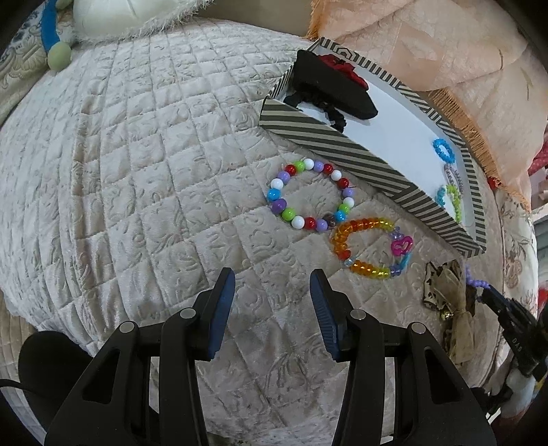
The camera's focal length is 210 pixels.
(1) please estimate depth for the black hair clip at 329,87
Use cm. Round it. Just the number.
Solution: 18
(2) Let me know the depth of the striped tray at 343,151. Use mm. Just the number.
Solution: 163
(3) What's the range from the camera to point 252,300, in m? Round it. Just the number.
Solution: 0.13
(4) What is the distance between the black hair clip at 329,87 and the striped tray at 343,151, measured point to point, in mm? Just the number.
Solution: 83
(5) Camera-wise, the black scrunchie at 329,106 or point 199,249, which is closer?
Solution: point 199,249
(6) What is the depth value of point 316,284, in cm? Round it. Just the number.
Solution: 11
